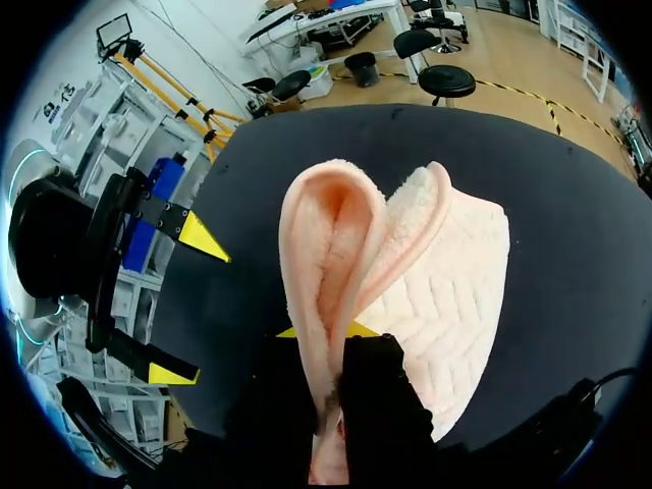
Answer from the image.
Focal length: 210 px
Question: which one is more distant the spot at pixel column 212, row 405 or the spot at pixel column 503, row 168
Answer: The spot at pixel column 212, row 405.

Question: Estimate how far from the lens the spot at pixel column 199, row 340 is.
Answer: ~29.6 cm.

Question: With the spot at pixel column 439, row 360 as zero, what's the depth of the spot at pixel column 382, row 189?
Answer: ~10.2 cm.

